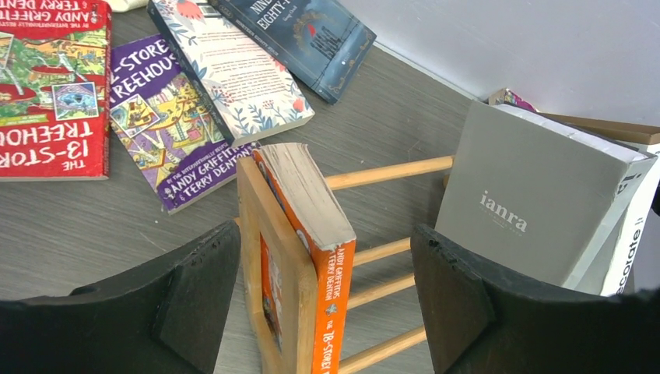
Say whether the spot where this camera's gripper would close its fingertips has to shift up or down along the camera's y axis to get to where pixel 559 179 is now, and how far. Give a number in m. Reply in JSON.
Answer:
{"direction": "up", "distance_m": 0.026}

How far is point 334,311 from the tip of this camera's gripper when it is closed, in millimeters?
82

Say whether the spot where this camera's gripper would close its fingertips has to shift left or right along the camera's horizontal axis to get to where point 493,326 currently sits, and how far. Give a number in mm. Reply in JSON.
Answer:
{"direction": "right", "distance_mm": 38}

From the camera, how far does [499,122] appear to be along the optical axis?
0.330 m

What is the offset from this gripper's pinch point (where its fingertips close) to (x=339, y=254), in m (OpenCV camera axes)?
(0.008, 0.018, 0.033)

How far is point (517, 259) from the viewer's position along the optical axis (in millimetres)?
342

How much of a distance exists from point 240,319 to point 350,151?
26.8 cm

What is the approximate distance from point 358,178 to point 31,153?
0.322 meters

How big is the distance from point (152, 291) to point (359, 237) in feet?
1.316

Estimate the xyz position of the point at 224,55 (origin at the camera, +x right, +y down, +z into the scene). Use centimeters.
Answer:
(-12.8, -16.2, 40.8)

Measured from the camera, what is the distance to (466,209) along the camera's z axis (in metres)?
0.390

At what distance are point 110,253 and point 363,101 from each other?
0.390 metres

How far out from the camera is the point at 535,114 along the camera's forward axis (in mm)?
322

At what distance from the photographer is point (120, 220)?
363 millimetres

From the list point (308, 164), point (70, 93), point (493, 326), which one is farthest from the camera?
point (70, 93)

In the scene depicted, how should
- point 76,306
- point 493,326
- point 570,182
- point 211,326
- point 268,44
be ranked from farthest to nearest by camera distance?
point 268,44 > point 570,182 > point 211,326 > point 493,326 > point 76,306

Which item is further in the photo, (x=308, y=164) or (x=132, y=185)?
(x=132, y=185)

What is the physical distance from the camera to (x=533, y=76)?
57.4cm

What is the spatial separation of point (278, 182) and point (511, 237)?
25.7 cm

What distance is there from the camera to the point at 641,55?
49.3 centimetres

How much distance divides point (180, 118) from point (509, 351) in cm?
40.2

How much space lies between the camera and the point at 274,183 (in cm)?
23.4

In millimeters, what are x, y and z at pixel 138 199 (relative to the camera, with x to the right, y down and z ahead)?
(-215, 12, 375)

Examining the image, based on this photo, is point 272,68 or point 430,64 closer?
point 272,68

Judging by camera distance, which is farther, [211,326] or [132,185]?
[132,185]

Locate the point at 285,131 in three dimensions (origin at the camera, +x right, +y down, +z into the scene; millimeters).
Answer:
(-61, -79, 463)

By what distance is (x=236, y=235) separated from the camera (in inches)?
5.62
